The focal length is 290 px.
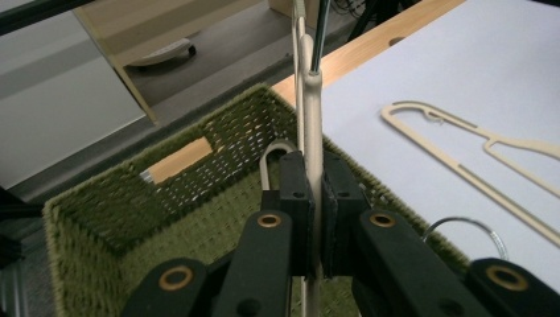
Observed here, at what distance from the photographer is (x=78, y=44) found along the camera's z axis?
1103 mm

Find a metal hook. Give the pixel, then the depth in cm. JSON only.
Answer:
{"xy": [457, 218], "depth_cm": 32.5}

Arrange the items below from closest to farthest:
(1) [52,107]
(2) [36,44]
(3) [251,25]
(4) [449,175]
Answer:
(4) [449,175] → (2) [36,44] → (1) [52,107] → (3) [251,25]

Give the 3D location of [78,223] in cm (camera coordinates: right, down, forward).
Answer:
(-21.3, 6.9, 30.0)

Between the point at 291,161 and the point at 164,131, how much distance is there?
1.461 meters

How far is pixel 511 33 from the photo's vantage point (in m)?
0.522

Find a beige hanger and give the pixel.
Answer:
[311, 124]

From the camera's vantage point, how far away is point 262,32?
1.905 meters

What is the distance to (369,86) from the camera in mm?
490

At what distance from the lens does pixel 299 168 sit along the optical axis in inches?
3.82

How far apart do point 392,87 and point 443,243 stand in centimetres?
34.0

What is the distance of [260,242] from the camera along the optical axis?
6.4cm

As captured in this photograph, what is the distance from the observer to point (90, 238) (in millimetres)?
307

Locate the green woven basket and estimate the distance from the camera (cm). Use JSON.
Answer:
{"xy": [99, 218], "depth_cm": 31.4}

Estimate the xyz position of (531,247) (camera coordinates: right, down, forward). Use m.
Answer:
(0.261, 0.093, 0.296)

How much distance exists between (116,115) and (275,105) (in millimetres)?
1278

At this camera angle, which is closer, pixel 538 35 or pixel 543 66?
pixel 543 66

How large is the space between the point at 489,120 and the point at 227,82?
139.3cm

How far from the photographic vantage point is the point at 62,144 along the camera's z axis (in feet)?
4.175

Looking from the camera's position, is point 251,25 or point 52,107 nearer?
point 52,107
